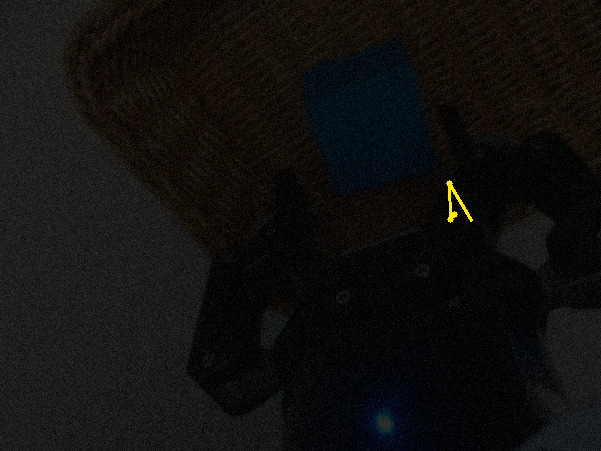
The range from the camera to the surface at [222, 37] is eleven inches.
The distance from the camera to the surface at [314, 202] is thirteen inches.
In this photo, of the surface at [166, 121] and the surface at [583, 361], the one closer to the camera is the surface at [166, 121].
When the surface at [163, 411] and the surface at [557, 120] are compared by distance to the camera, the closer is the surface at [557, 120].
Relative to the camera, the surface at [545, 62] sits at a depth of eleven inches.
